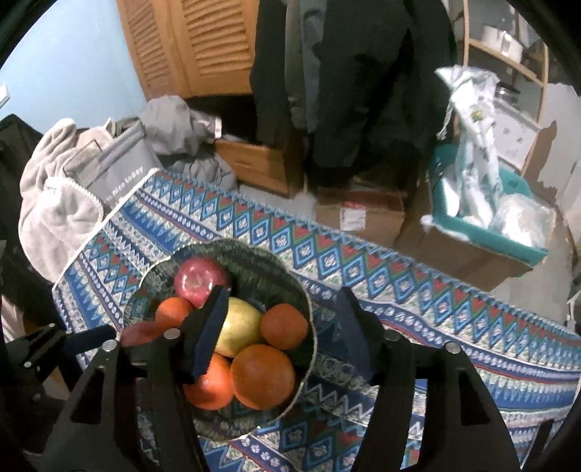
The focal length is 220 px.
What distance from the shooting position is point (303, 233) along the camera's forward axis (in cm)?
30.9

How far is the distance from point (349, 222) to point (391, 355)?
1.948 feet

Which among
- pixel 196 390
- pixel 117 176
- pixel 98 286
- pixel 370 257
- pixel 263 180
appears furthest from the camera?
pixel 263 180

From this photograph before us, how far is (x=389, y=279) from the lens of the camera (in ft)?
0.801

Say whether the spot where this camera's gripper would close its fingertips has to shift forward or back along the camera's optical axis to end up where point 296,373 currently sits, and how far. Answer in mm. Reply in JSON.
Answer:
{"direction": "forward", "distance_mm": 48}

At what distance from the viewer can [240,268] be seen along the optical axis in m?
0.299

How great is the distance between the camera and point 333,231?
0.301 meters

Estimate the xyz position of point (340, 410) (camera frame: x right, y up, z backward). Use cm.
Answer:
(5.7, -16.8, -16.1)

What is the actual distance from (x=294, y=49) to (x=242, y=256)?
1.385 feet

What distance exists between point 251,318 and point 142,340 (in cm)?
10.7

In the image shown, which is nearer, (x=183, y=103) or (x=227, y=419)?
(x=227, y=419)

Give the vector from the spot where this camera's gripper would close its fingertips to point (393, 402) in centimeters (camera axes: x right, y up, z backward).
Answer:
(2.9, -0.9, 8.7)

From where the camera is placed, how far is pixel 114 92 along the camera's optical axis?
649mm

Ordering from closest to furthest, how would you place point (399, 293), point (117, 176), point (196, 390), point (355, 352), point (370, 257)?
point (355, 352), point (196, 390), point (399, 293), point (370, 257), point (117, 176)

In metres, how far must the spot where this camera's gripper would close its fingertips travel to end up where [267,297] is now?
0.153

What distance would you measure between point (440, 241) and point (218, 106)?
944 millimetres

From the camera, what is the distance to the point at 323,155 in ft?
1.529

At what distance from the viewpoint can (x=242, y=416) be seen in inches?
7.33

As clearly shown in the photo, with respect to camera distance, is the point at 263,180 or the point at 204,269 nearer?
the point at 204,269

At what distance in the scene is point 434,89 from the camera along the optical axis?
0.292 meters

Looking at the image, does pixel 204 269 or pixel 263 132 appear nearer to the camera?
pixel 204 269

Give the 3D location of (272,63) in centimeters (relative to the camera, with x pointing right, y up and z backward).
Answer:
(-1.9, 39.0, -40.0)

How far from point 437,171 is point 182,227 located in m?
0.530

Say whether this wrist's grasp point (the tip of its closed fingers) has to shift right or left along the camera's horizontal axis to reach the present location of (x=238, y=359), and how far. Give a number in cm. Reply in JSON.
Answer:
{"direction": "left", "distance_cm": 4.0}

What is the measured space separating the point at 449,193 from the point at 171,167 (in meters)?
0.843

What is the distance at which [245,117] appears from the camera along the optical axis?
0.865 metres

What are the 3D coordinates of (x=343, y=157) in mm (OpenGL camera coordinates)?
(137, 170, -462)
